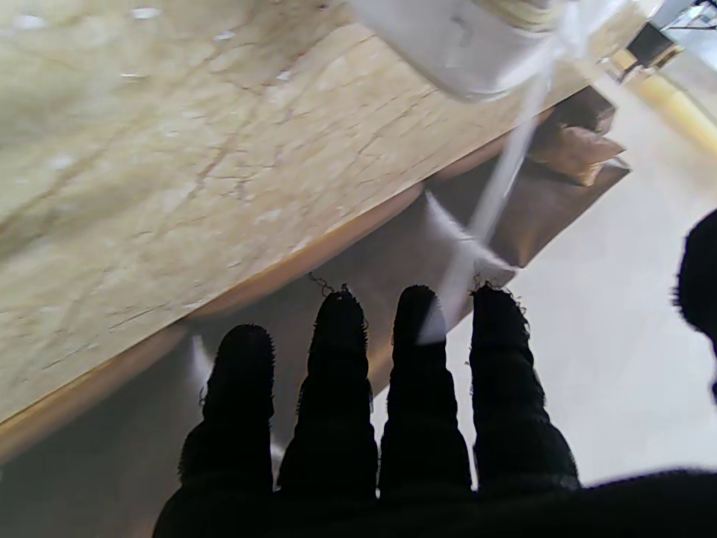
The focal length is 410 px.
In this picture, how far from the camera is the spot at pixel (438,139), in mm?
563 millimetres.

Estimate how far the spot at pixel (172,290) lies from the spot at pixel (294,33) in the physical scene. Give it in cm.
28.4 centimetres.

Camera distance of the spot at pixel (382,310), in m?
0.540 metres.

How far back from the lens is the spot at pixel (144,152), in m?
0.276 metres.

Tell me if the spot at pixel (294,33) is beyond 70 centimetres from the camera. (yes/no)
No.

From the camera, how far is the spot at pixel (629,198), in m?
0.715 metres.

